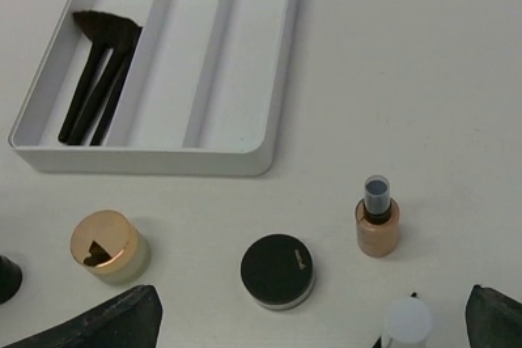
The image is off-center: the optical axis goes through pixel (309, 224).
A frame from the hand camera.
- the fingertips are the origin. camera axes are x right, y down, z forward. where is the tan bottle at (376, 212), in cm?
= (5.1, -3.0, 25.0)
